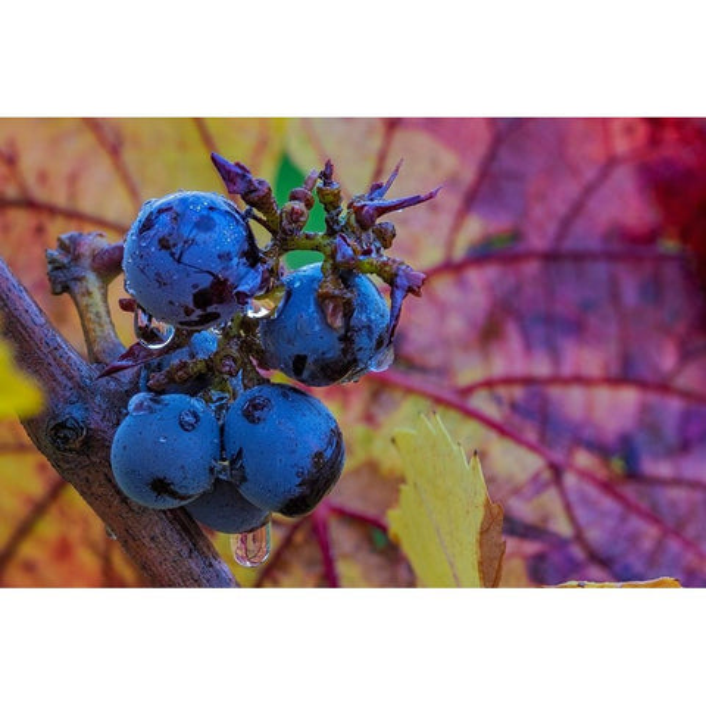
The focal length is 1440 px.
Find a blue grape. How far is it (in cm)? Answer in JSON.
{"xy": [191, 259], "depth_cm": 12.4}
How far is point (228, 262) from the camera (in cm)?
12.4
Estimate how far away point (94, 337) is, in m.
0.144
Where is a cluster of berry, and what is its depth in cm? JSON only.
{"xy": [240, 339], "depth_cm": 13.3}
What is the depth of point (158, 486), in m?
0.131
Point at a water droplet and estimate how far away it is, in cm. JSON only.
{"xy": [252, 546], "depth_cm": 15.6}
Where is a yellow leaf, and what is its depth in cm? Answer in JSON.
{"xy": [446, 512], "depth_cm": 16.3}
